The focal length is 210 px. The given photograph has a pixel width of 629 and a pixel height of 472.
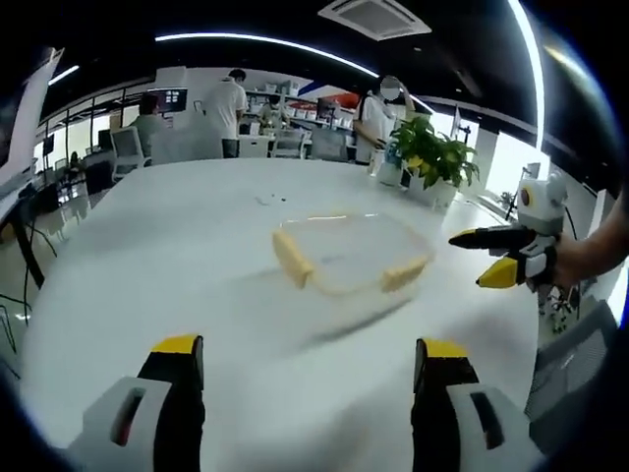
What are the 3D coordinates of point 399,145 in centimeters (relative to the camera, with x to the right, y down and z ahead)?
(34.7, -38.8, 71.2)

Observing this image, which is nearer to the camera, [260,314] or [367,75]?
[260,314]

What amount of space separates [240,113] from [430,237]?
268.4 cm

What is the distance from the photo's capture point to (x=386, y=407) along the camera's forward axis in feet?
0.406

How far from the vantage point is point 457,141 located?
1.790 ft

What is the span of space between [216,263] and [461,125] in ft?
8.377

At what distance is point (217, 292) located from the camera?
210 mm

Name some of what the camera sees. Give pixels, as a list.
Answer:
- container [353, 253]

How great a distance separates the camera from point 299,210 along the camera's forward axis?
0.438 metres

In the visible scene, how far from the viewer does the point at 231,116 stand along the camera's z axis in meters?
2.058

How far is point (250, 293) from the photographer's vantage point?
0.219 m

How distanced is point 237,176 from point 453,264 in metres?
0.644

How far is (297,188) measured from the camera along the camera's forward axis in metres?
0.575

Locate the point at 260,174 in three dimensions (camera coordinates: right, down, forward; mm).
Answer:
(-173, -231, 665)

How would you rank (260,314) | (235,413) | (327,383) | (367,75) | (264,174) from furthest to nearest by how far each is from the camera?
(367,75)
(264,174)
(260,314)
(327,383)
(235,413)

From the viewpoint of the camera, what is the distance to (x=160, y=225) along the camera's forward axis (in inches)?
11.88

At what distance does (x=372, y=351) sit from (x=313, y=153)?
7.699 feet

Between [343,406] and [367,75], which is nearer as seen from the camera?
[343,406]
